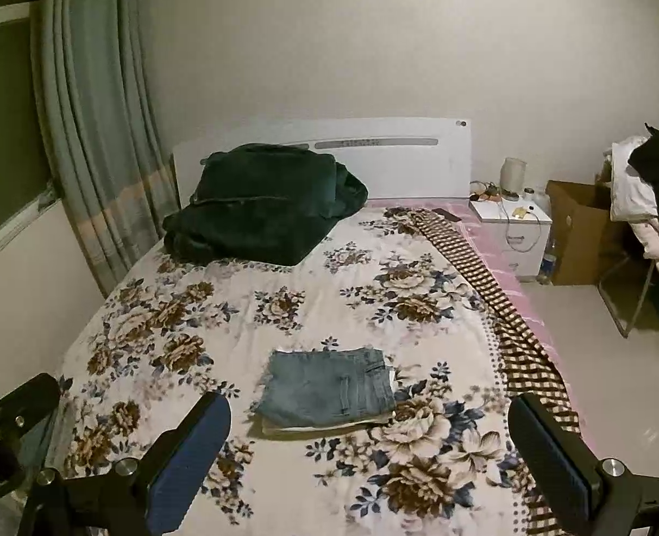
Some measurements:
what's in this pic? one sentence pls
A bedroom seen from a gripper camera, with folded denim on a floral-covered bed and a dark green blanket heaped near the headboard.
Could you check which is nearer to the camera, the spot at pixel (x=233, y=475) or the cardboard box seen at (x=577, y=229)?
the spot at pixel (x=233, y=475)
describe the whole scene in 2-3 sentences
A bed with a cream floral cover fills most of the view, with a piece of folded denim in the middle and a bundled dark green blanket by the white headboard. Grey-green curtains hang on the left, and a cluttered white nightstand, a cardboard box and a chair piled with clothes are on the right. Dark gripper fingers show at the bottom left and right.
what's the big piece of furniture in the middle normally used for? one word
Sleeping
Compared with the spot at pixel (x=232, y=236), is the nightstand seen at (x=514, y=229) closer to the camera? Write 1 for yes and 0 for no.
0
